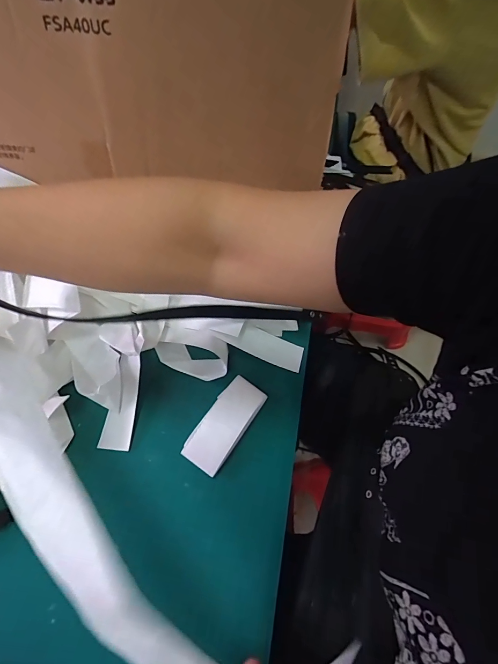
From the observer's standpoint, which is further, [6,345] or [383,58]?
[383,58]

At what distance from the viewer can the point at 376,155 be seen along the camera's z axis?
81.9 cm

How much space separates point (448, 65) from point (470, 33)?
0.051m

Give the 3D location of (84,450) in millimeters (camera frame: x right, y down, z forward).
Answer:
(-194, 139, 404)

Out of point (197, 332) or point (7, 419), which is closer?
point (7, 419)

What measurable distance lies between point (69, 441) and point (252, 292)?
0.309 m

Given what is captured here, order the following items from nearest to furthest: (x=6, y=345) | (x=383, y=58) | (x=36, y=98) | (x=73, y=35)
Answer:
(x=6, y=345)
(x=73, y=35)
(x=36, y=98)
(x=383, y=58)

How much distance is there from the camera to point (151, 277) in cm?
24.2

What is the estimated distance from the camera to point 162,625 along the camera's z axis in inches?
7.93

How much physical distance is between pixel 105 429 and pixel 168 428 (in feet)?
0.246

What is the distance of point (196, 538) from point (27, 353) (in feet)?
0.936

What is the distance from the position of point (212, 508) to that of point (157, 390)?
0.154 m

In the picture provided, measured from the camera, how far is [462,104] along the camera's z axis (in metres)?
0.663

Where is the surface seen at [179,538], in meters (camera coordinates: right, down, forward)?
(-0.074, 0.219, 0.364)

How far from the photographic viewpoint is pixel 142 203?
215mm

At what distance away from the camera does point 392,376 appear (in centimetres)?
57.6

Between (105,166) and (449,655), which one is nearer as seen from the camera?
(449,655)

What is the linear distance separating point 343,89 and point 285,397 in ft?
3.176

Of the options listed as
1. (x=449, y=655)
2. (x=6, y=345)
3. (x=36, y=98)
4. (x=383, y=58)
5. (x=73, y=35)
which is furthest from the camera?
(x=383, y=58)

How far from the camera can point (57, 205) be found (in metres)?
0.219

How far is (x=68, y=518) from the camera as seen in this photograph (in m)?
0.225

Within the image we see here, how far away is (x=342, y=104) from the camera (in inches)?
40.58

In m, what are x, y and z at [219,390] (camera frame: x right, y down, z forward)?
(-0.038, 0.076, 0.447)
